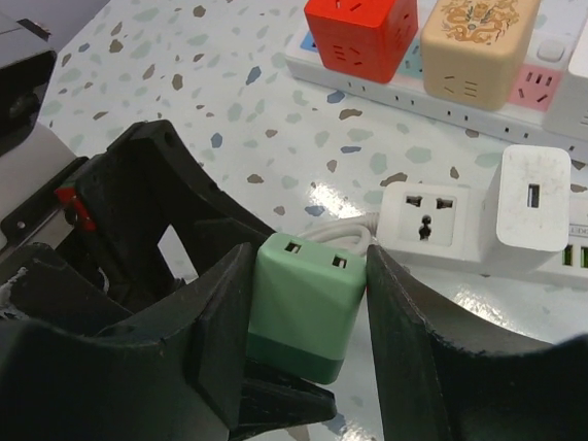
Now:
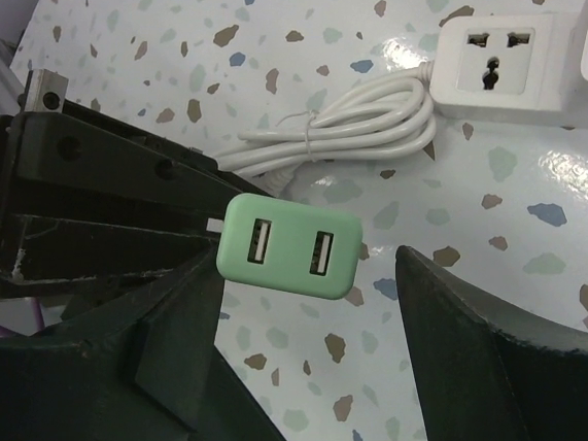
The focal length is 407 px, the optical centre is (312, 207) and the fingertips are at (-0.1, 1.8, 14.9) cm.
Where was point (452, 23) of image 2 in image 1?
[393, 185]
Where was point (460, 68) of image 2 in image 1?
[401, 221]
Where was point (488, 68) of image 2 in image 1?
[423, 223]
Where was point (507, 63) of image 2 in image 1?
[437, 221]
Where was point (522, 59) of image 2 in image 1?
[448, 219]
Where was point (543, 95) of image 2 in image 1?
[466, 249]
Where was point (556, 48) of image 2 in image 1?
[472, 214]
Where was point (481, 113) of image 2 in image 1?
[417, 259]
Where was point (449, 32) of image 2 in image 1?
[391, 192]
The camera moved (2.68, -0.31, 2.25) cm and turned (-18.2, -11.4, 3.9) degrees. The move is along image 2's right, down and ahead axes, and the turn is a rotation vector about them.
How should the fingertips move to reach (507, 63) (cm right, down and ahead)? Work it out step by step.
Same point in image 1: (437, 221)
Lens distortion: small, but the parallax is too slight for a reliable depth
Estimated depth: about 20.6 cm
Right of the camera: about 10.0 cm
Down from the camera: about -7.4 cm
From the fingertips = (right, down, depth) - fingertips = (10.0, -7.4, 20.6) - (-0.1, 1.8, 14.9) = (10.1, -9.2, 5.7) cm
Between the fingers? no
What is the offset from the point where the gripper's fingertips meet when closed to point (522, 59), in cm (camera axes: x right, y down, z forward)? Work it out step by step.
Same point in image 1: (448, 219)
Lens distortion: small, but the parallax is too slight for a reliable depth
Estimated depth: about 20.2 cm
Right of the camera: about 10.6 cm
Down from the camera: about -7.4 cm
From the fingertips = (right, down, depth) - fingertips = (10.6, -7.4, 20.2) - (-0.1, 1.8, 14.9) = (10.7, -9.2, 5.3) cm
Between the fingers? no
